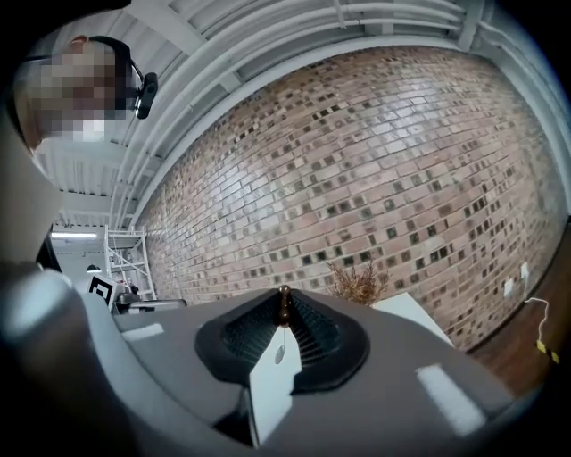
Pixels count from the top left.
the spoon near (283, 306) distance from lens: 0.10 m
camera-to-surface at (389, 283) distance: 0.49 m
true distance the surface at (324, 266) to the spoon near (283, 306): 0.55 m
